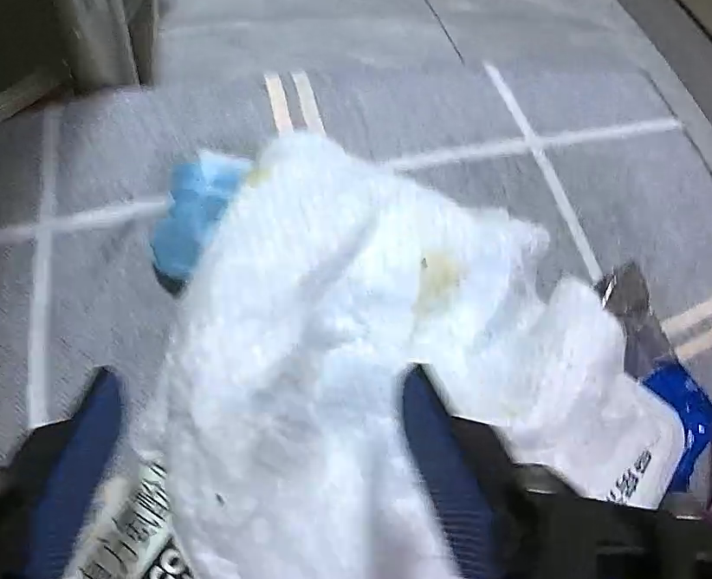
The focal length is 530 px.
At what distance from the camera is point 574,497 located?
78 mm

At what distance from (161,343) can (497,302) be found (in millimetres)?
123

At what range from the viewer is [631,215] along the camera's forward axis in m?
0.261

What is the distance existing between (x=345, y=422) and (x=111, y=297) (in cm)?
11.1

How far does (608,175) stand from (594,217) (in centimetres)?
3.5

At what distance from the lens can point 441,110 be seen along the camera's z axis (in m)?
0.272

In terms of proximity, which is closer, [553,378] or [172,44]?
[553,378]

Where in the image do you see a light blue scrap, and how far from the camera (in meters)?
[195, 216], 0.190 meters

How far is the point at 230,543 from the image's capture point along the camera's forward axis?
114 millimetres

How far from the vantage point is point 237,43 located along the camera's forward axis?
613 millimetres

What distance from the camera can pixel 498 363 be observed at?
15.8 cm

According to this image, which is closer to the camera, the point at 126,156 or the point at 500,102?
the point at 126,156

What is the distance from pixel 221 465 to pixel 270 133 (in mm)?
176

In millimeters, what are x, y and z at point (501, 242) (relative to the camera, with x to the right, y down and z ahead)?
(52, -16, 185)

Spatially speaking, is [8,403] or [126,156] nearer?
[8,403]

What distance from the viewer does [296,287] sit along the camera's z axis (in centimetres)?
14.0

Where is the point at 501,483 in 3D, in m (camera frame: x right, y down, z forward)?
(0.025, 0.032, 0.083)

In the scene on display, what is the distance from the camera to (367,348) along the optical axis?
16.3cm

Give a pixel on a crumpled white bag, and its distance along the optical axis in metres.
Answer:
(314, 335), 0.143 metres
